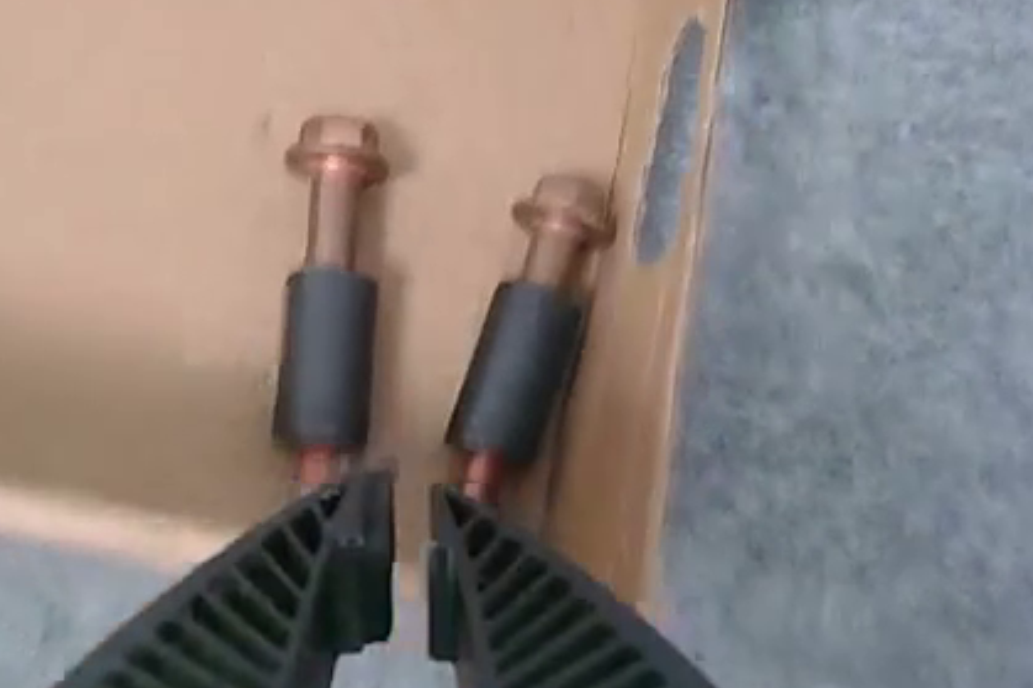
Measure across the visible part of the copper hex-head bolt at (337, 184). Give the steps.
Actual span ~ 3.0 cm
Opposite edges: (337, 117), (337, 265)
Span in the image = 265 - 117 = 148 px
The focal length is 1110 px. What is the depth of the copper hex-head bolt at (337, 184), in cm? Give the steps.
Depth = focal length * actual span / span in the image = 1110 * 3.0 / 148 = 22.5 cm
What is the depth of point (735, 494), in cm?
22.5
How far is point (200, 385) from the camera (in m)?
0.218
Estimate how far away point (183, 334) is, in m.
0.221
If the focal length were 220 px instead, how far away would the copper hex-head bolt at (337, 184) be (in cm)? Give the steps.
Depth = focal length * actual span / span in the image = 220 * 3.0 / 148 = 4.5 cm
